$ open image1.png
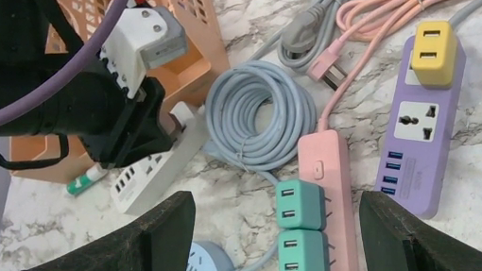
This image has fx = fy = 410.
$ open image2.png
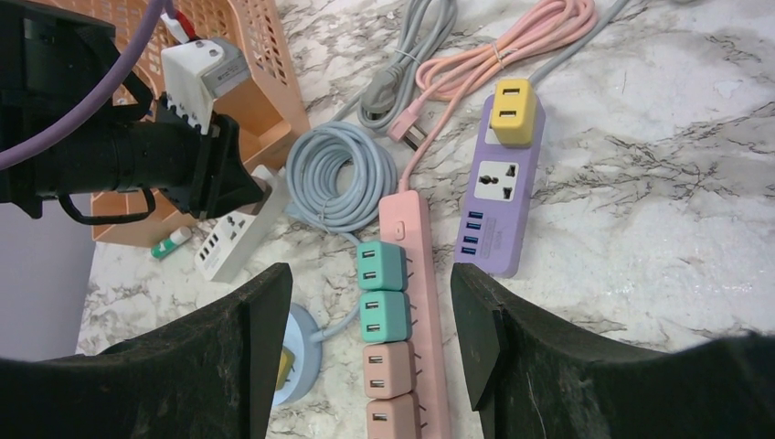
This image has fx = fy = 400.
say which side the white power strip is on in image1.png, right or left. left
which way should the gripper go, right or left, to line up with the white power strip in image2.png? left
